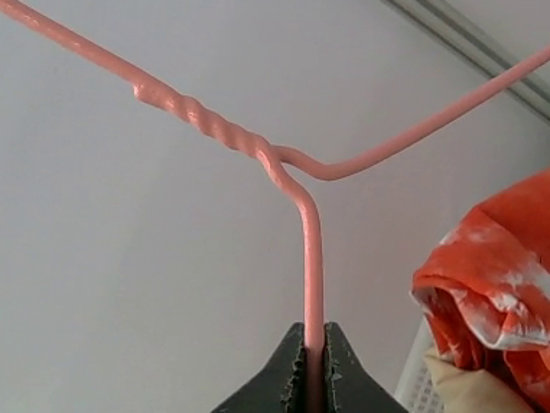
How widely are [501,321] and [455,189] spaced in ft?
1.160

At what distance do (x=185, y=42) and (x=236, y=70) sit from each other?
0.055 m

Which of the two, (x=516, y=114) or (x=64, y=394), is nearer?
(x=64, y=394)

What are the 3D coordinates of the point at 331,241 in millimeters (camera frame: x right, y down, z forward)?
(65, 41, 645)

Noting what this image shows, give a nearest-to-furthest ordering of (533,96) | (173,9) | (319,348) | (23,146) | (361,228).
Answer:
(319,348) < (23,146) < (173,9) < (361,228) < (533,96)

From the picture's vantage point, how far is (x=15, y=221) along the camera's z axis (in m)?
0.532

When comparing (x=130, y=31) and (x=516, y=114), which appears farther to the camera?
(x=516, y=114)

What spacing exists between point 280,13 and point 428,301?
33.8cm

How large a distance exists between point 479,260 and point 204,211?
0.292 meters

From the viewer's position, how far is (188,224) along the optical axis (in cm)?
58.7

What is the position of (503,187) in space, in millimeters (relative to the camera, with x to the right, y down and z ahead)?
(301, -26, 725)

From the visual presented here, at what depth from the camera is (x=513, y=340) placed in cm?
36.0

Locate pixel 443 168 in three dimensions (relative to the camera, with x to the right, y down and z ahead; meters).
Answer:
(0.210, -0.047, 0.692)

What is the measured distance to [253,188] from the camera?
0.609 metres

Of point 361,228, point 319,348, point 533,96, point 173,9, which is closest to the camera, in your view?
point 319,348

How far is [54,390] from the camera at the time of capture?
21.57 inches

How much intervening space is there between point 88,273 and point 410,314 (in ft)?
1.238

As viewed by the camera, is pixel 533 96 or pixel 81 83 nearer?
pixel 81 83

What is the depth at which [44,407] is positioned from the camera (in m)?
0.545

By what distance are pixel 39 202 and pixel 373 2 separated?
409 mm

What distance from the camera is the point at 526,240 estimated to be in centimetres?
46.7

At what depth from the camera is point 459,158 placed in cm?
70.0

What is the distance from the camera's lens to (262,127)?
0.609 meters
